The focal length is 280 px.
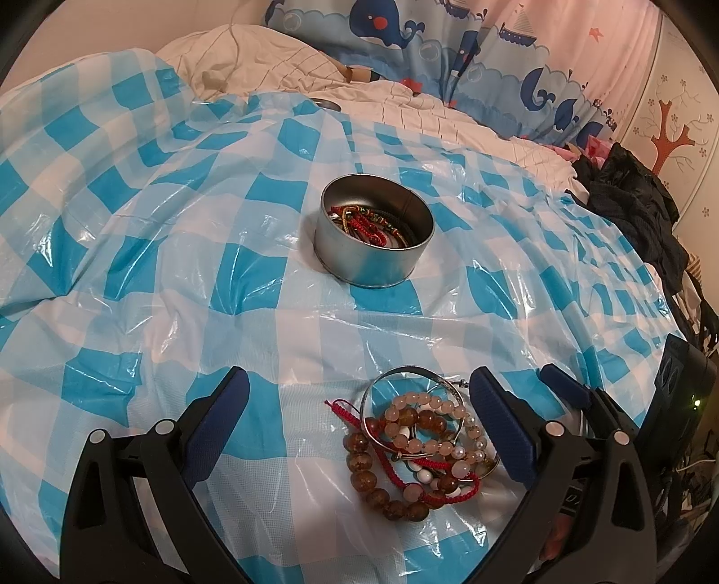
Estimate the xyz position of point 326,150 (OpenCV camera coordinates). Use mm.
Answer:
(-40, -185, 326)

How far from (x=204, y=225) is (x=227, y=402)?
0.551ft

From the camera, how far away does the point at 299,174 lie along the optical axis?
0.288m

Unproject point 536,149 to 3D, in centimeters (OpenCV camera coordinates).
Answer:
(69.3, -55.6, 80.2)

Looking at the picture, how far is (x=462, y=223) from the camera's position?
29.7 cm

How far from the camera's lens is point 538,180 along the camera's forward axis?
54.5 centimetres

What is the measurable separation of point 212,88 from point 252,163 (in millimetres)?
515

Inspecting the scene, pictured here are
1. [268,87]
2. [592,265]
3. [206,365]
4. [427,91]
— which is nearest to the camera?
[206,365]

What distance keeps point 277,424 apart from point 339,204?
0.199 m

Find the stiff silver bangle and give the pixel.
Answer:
(407, 375)

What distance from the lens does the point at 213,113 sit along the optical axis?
0.383 meters

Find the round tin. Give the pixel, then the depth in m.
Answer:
(375, 232), 0.250 m

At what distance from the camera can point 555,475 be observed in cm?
4.3

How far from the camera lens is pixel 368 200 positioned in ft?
0.872

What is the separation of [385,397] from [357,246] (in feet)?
0.349

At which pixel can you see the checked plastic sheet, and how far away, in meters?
[180, 270], 0.177 meters

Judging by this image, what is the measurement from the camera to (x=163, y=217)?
18.6 centimetres

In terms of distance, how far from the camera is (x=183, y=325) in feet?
0.516

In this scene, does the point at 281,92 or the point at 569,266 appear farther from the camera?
the point at 281,92

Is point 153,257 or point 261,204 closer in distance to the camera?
point 153,257
